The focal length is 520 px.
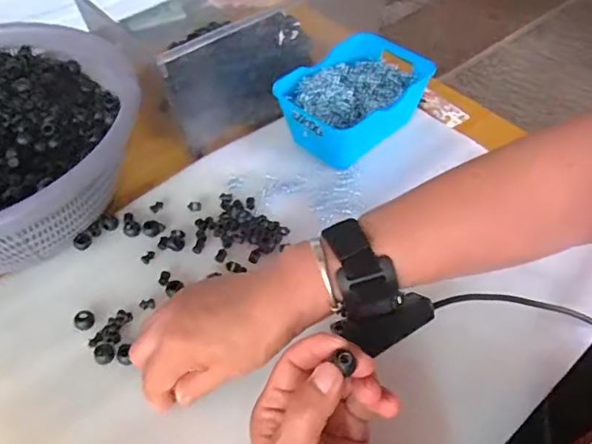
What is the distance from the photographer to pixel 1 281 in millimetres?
446

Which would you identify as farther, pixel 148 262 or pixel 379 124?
pixel 379 124

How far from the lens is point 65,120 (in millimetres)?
482

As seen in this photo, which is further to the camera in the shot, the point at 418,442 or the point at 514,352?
the point at 514,352

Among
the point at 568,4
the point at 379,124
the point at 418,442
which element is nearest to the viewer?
the point at 418,442

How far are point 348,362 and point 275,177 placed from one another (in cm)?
26.9

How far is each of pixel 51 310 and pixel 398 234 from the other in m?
0.293

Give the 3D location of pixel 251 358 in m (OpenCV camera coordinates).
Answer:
(-0.029, 0.087, 0.333)

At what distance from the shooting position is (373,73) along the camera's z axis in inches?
21.92

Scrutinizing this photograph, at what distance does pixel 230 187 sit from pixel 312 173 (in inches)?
3.31

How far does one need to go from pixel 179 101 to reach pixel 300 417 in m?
0.388

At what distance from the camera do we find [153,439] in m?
0.360

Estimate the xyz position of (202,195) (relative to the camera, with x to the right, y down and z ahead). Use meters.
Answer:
(-0.091, -0.026, 0.509)

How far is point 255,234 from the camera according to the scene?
1.568 feet

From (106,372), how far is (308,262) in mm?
183

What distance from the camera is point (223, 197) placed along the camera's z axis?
50.7cm

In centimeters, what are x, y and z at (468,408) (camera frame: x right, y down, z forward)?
(12.7, 13.6, 37.9)

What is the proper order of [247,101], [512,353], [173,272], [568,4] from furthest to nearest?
1. [568,4]
2. [247,101]
3. [173,272]
4. [512,353]

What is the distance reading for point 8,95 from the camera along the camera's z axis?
47.2 centimetres

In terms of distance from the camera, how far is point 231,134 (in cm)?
58.4

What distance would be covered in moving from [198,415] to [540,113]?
4.409 feet

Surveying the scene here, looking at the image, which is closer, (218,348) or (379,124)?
(218,348)

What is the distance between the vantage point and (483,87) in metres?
1.459
